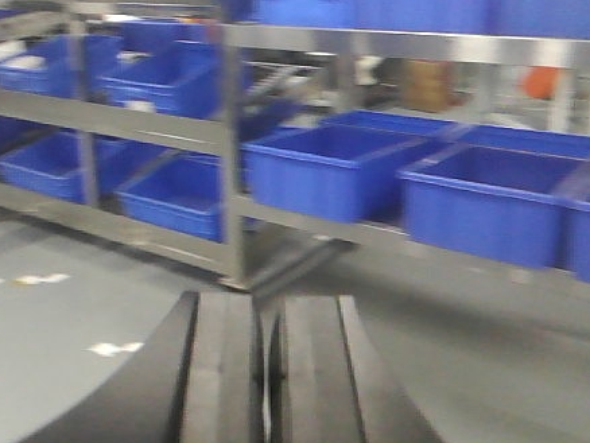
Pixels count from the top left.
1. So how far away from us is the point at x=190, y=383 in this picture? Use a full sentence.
The distance between the lens and the point at x=190, y=383 is 8.7 cm.
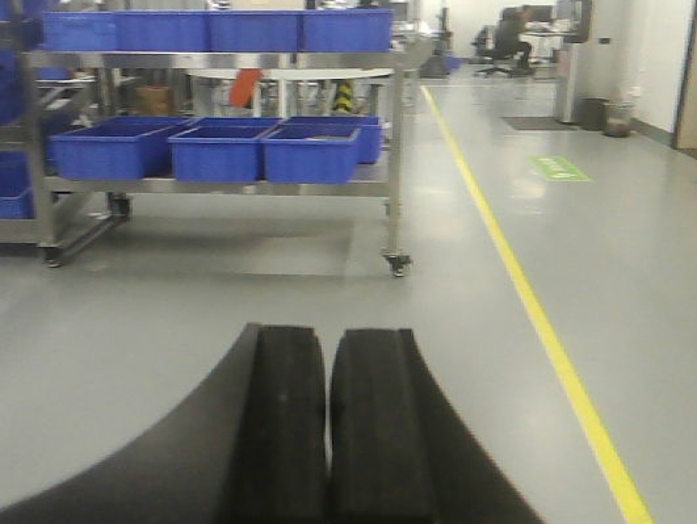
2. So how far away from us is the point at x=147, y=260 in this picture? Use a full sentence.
The distance between the lens and the point at x=147, y=260 is 277.8 cm.
